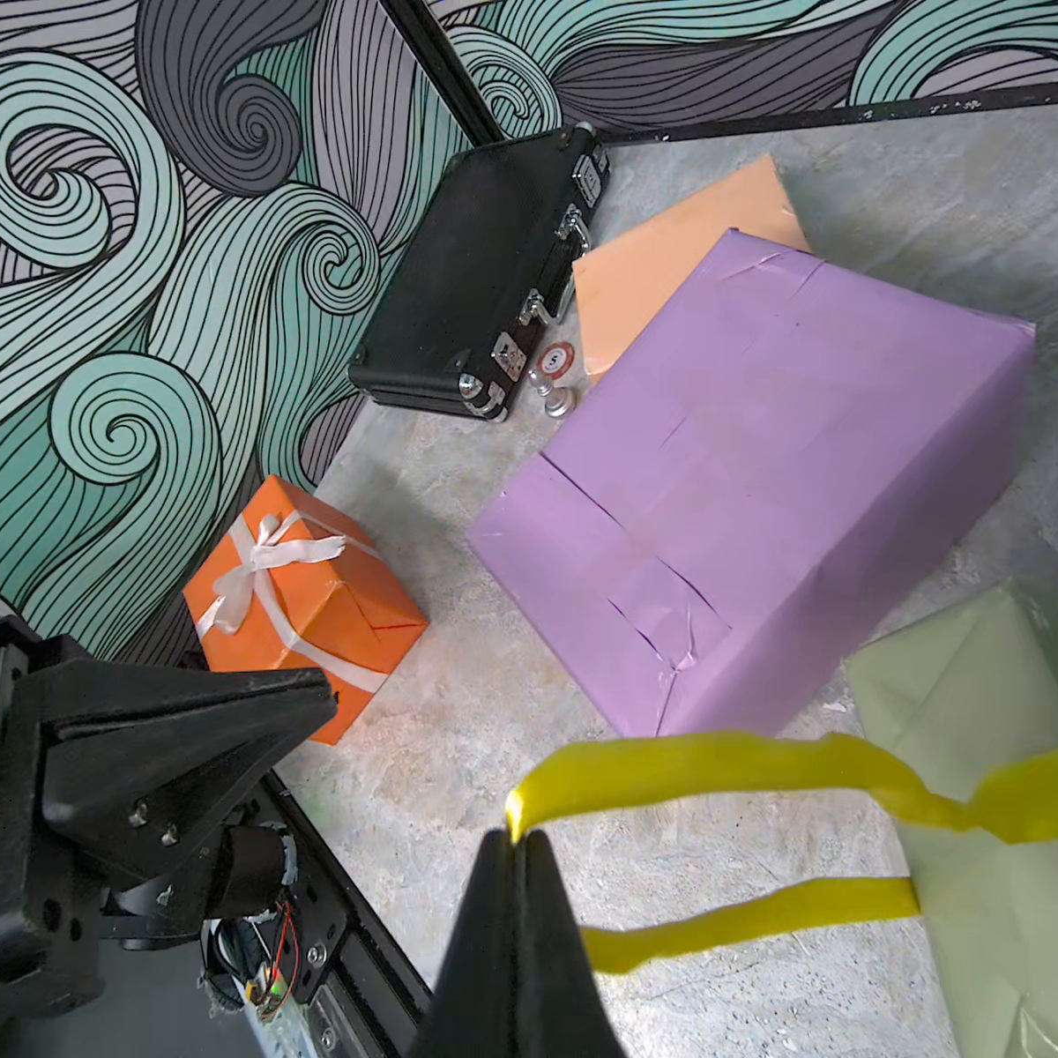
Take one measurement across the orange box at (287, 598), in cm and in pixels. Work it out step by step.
Physical span ≈ 20.2 cm
Edge pixels: (218, 546), (389, 674)
Span in pixels = √((389 − 218)² + (674 − 546)²) = 214 px
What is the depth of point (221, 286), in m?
0.639
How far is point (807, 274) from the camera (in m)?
0.310
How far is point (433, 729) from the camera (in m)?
0.475
